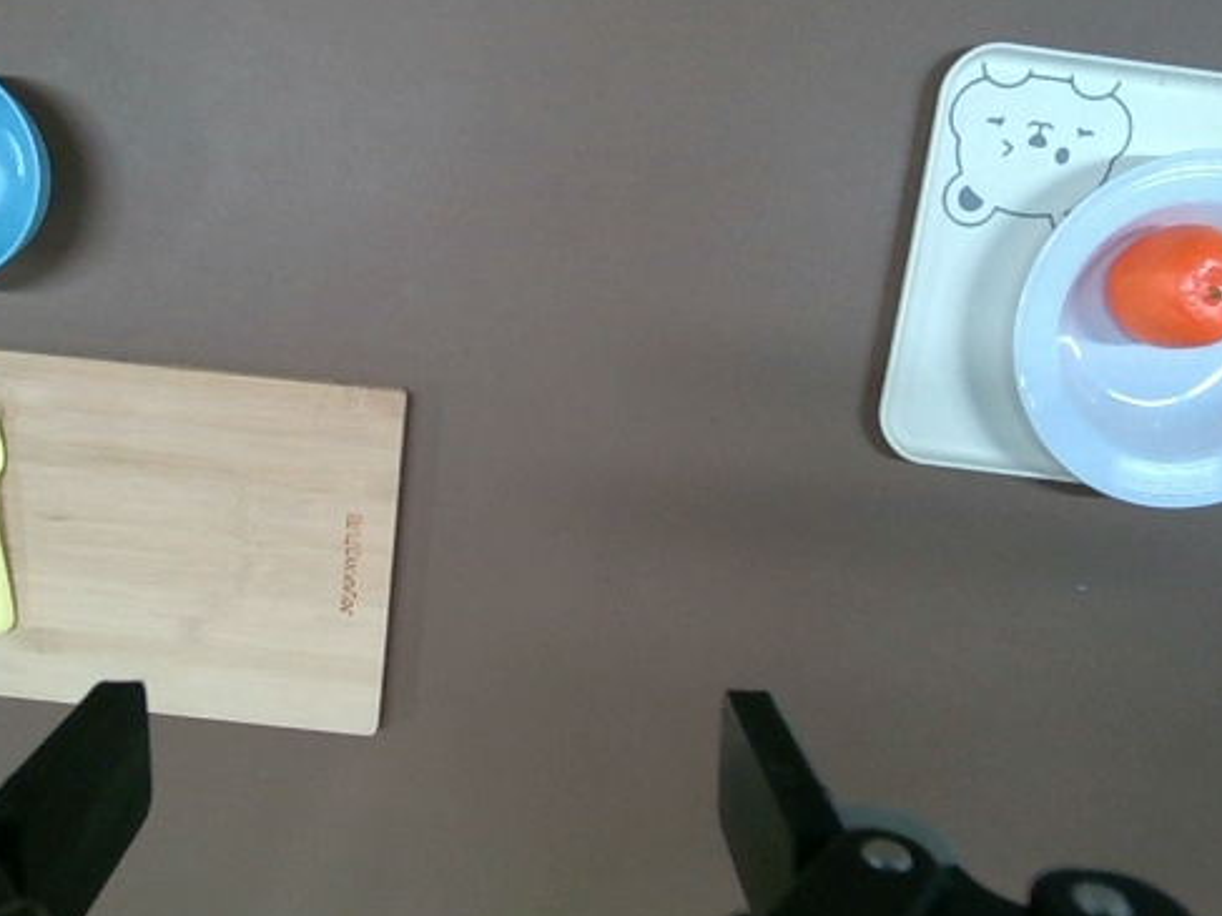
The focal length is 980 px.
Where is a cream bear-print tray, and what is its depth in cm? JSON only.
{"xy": [939, 392], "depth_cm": 62.7}
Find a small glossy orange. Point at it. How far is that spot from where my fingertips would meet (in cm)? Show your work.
Where the fingertips would meet: at (436, 745), depth ≈ 16.4 cm
Small glossy orange: at (1185, 287), depth ≈ 55.3 cm
Forward = object depth − fingertip depth = 55.3 − 16.4 = 38.9 cm
Right of the fingertips ≈ 40.6 cm
Down from the fingertips ≈ -11.4 cm
Straight-line distance = √(forward² + right² + down²) = √(38.9² + 40.6² + (-11.4)²) = 57.4 cm
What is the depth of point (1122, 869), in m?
0.68
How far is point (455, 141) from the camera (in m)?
0.61
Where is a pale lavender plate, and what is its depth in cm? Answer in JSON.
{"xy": [1092, 402], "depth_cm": 62.7}
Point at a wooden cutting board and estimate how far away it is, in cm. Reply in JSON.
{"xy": [189, 518], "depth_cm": 63.8}
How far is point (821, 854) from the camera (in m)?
0.11
